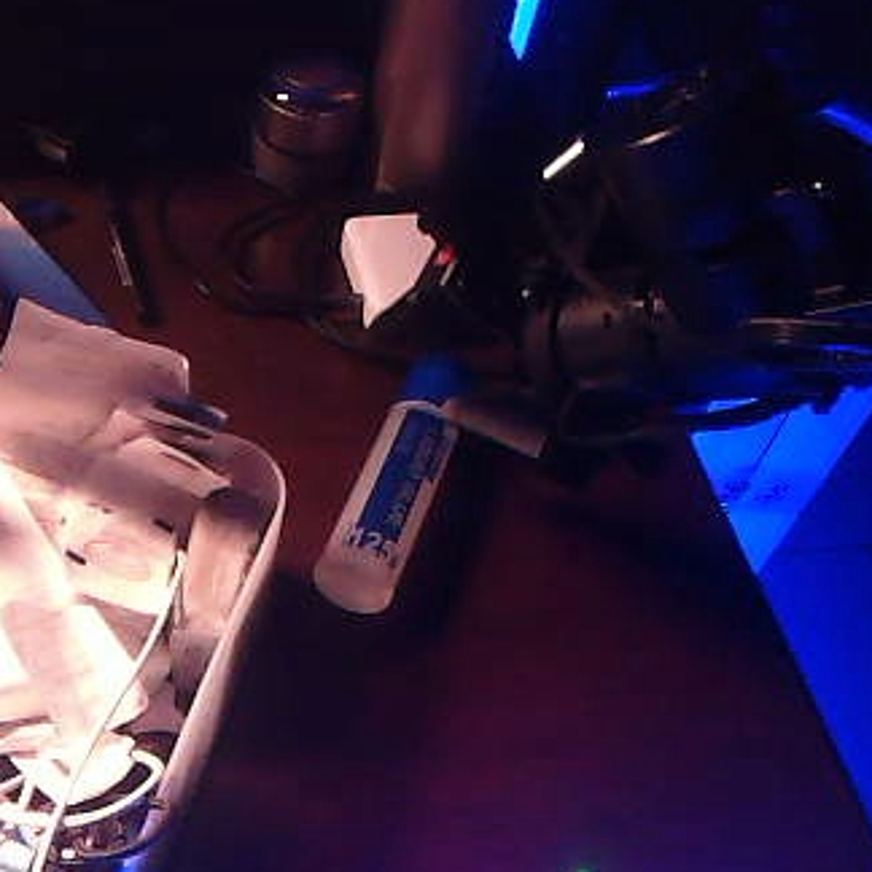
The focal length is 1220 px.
Check this for me: is the glue narrower than 0.073 m? Yes
Where the glue at column 394, row 507 currently is, that's where the tall metal flask at column 448, row 14 should go; what's the move in the camera's left/right, up/down and forward/back directions? 0.031 m to the left, 0.266 m down, 0.068 m back
